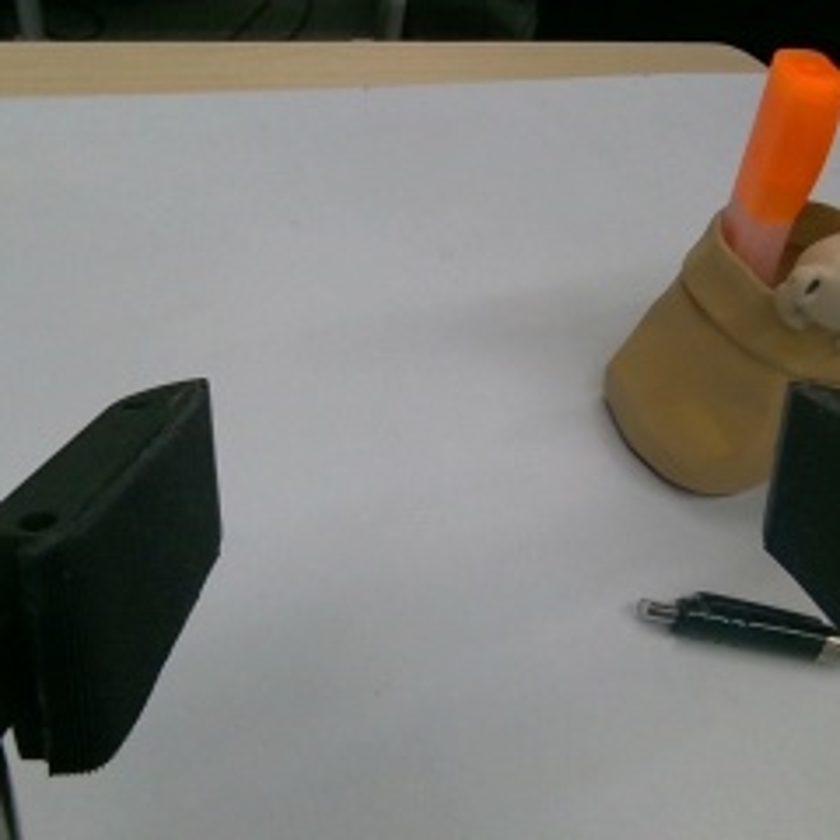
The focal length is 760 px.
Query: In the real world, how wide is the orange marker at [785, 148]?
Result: 0.020 metres.
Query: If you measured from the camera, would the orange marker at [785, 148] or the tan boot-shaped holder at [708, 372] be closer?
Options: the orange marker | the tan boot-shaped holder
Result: the orange marker
